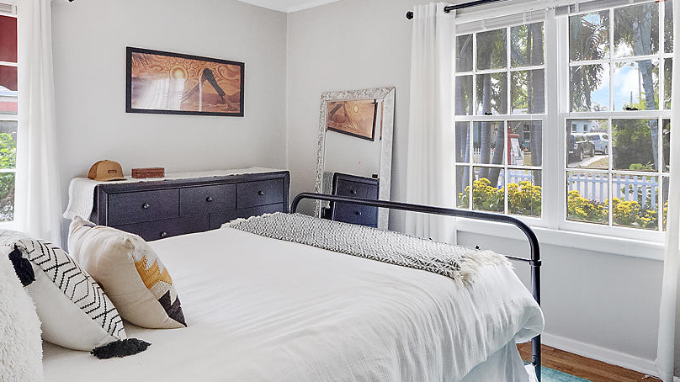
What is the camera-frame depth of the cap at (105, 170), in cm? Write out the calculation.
Edge pixels: (87, 174), (123, 173)
Real span across the view ≈ 22.9 cm
Span in pixels = √((123 - 87)² + (174 - 173)²) = 36 px
Focal length ≈ 440 px
Depth = focal length · real span / span in pixels = 440 · 22.9 / 36 = 279.9 cm
